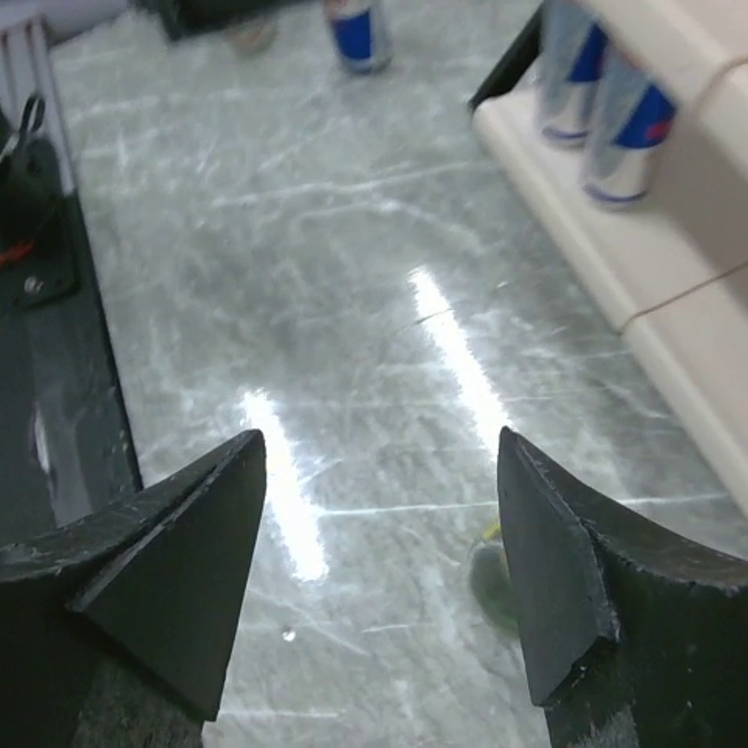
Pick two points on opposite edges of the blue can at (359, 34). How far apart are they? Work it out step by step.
Real size: about 4.8 cm
Edge pixels: (334, 39), (386, 29)
Size in the image = sqrt((386 - 334)^2 + (39 - 29)^2) = 53 px
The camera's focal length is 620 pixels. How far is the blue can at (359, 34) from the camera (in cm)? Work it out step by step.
Distance from the camera = focal length * real size / size in the image = 620 * 4.8 / 53 = 56.2 cm
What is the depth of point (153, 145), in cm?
59.5
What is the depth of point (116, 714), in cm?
7.5
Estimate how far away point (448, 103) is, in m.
0.556
